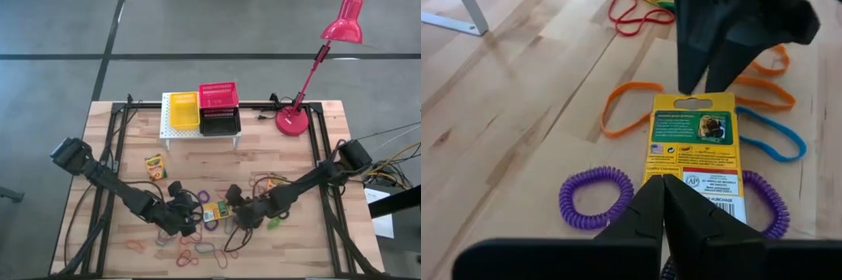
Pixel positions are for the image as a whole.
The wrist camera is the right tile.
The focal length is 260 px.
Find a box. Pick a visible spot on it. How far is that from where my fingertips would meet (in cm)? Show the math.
Where the fingertips would meet: pixel (663, 183), depth ≈ 11.0 cm
Box: pixel (695, 148), depth ≈ 19.5 cm
Ahead = object depth − fingertip depth = 19.5 − 11.0 = 8.5 cm
Right of the fingertips ≈ 3.3 cm
Down from the fingertips ≈ -1.2 cm
Straight-line distance = √(ahead² + right² + down²) = √(8.5² + 3.3² + (-1.2)²) = 9.2 cm
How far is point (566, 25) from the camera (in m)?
0.31
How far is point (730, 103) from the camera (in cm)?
21.7
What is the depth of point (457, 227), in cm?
18.2
